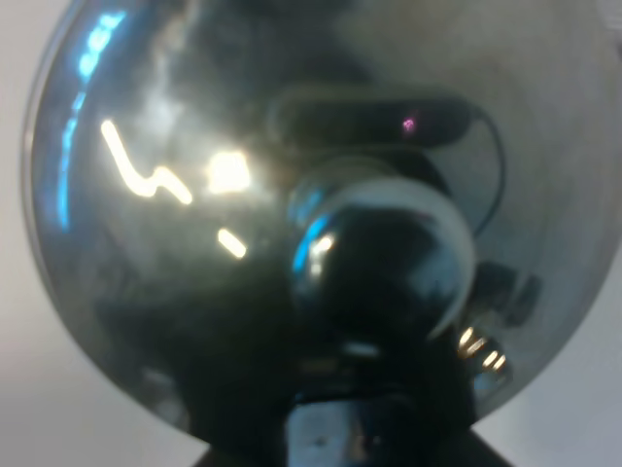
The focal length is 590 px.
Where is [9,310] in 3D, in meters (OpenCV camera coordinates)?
(-0.131, 0.033, 0.257)

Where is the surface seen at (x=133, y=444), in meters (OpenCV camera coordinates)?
(-0.081, 0.095, 0.270)

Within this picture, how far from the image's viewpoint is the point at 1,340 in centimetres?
26.2

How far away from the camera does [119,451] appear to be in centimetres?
27.0

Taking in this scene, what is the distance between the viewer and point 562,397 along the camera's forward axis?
0.286 meters

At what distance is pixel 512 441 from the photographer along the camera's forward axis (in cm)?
28.5

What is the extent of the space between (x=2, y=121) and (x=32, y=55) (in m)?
0.030

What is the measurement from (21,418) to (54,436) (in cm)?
1.6

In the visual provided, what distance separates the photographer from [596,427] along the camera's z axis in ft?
0.949

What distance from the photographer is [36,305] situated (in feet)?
0.837

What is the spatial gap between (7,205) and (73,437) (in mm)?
106

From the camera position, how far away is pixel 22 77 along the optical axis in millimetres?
243

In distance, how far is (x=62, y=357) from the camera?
260mm

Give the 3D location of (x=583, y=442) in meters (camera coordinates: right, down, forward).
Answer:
(0.130, 0.100, 0.289)

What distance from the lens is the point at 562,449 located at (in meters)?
0.288
